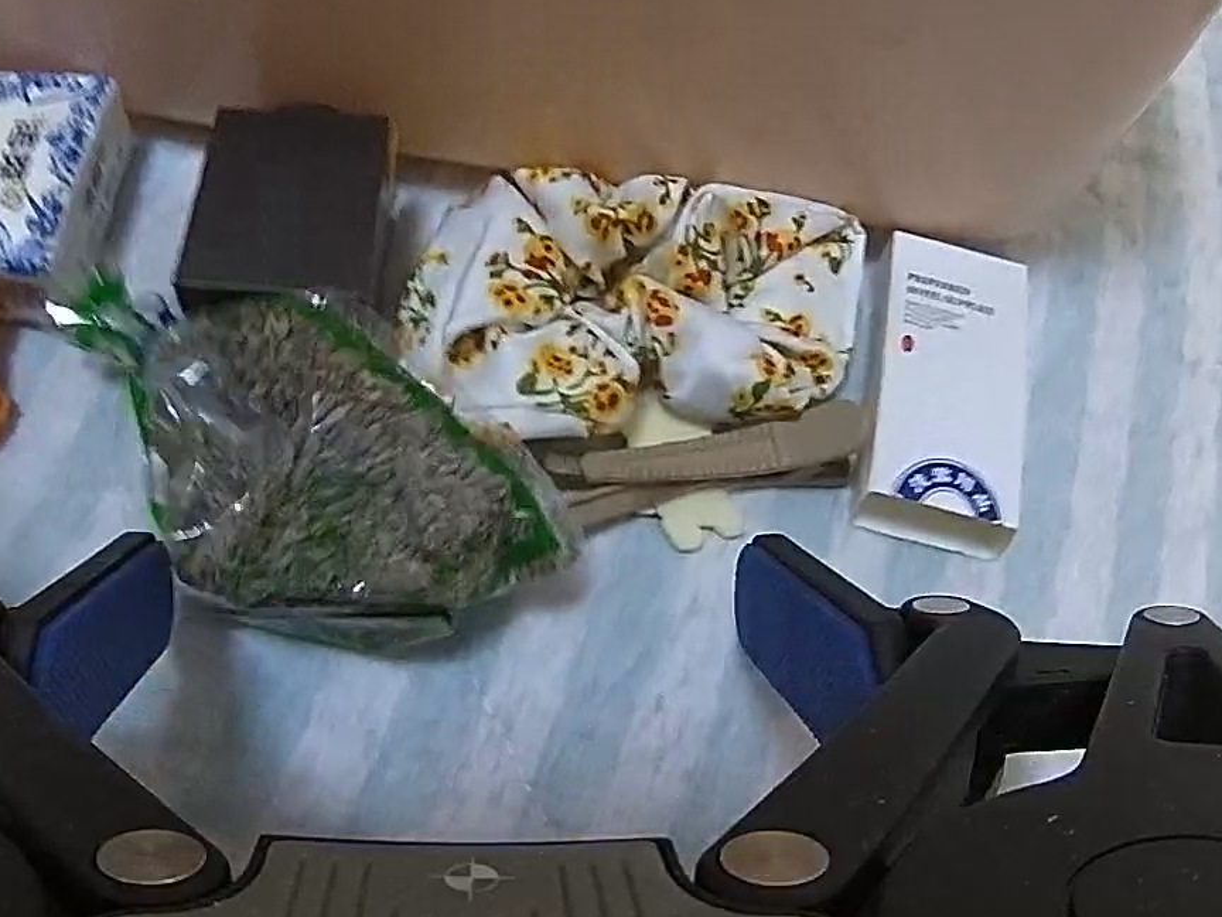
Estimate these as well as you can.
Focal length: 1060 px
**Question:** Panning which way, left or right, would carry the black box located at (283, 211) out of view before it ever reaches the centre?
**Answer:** right

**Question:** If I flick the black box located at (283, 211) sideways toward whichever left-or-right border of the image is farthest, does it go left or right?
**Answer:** right

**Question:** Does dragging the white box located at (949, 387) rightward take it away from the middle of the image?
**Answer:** yes

